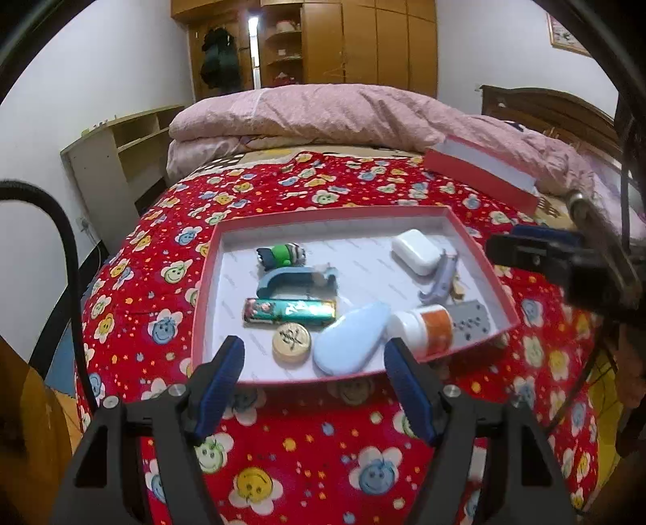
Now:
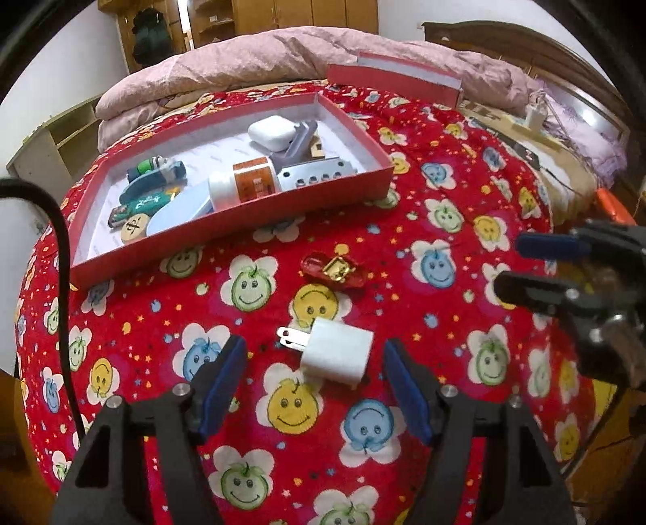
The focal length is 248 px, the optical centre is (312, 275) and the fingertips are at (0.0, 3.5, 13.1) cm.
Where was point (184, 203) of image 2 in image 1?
[354, 330]
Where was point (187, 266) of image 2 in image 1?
[360, 395]
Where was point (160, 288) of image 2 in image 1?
[332, 412]
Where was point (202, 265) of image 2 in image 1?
[375, 396]
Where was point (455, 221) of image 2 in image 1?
[539, 356]
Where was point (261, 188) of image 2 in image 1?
[444, 344]
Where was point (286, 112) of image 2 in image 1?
[417, 221]
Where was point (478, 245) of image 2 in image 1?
[550, 376]
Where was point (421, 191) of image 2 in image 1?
[521, 329]
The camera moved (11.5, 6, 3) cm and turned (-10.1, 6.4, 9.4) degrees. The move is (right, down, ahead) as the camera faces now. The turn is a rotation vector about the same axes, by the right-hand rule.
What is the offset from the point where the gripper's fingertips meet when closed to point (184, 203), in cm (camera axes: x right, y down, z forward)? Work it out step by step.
Match in image 1: (354, 330)
Lens distortion: too large to triangulate
Estimated depth ≈ 16.7 cm
Right of the camera ≈ -9.8 cm
Down from the camera ≈ -5.6 cm
Offset = (right, down, depth) − fingertips = (-9.8, -5.6, 16.7) − (0.0, 3.5, 13.1) = (-9.8, -9.1, 3.6) cm
Between the fingers? no
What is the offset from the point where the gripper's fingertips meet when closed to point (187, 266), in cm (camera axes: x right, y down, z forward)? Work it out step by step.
Match in image 1: (360, 395)
Lens distortion: too large to triangulate
Estimated depth ≈ 15.6 cm
Right of the camera ≈ -8.6 cm
Down from the camera ≈ -0.6 cm
Offset = (right, down, depth) − fingertips = (-8.6, -0.6, 15.6) − (0.0, 3.5, 13.1) = (-8.6, -4.1, 2.5) cm
Between the fingers? no
